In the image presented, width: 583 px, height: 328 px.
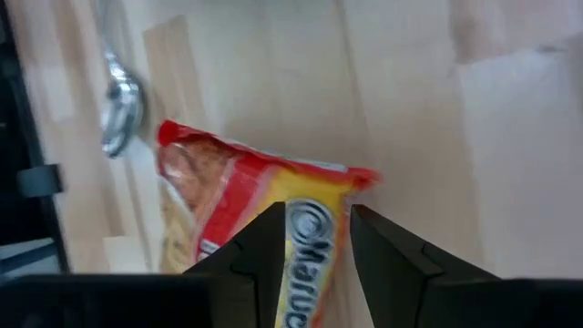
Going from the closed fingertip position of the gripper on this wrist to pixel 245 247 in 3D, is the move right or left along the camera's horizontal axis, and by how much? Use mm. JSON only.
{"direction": "left", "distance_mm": 21}

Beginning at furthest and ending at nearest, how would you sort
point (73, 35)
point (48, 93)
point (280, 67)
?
point (48, 93)
point (73, 35)
point (280, 67)

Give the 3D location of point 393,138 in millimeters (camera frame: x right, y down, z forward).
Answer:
(49, -13, 143)

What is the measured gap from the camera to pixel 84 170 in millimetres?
240

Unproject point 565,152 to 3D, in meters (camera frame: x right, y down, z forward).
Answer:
(0.109, -0.005, 0.118)

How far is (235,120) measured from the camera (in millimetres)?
177

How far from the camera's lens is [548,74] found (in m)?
0.12

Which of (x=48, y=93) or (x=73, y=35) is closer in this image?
(x=73, y=35)

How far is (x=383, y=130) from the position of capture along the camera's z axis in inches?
5.69

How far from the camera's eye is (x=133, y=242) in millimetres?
228

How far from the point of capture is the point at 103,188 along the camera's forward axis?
23.4 cm

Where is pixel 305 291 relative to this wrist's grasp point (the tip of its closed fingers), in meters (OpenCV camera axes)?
(-0.004, 0.040, 0.028)

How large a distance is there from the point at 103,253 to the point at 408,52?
0.27m

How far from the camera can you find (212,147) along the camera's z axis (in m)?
0.14

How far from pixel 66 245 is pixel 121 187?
0.10 metres

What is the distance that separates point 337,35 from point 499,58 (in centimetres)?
7.1

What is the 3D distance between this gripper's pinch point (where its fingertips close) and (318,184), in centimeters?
1.7

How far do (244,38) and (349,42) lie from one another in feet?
0.20

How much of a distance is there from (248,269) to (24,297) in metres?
0.04

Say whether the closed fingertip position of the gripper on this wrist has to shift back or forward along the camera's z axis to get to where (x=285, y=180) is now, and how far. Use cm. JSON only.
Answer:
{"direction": "forward", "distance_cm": 1.9}

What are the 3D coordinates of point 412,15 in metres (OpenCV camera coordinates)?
(0.054, -0.067, 0.133)

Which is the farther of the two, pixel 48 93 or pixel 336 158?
pixel 48 93

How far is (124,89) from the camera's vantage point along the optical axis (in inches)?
7.70

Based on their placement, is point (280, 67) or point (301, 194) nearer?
point (301, 194)

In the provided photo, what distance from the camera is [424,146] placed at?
0.14 m

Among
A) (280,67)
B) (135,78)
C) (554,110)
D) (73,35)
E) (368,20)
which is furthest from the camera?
(73,35)

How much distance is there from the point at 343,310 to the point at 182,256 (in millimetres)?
93
